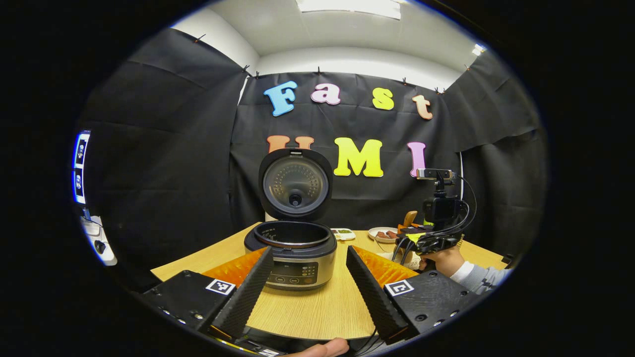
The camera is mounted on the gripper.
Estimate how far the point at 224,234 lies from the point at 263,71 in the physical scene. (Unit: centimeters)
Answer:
155.8
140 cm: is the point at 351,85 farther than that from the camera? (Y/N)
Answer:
N.
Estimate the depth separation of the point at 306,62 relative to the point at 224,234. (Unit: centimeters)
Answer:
14.4
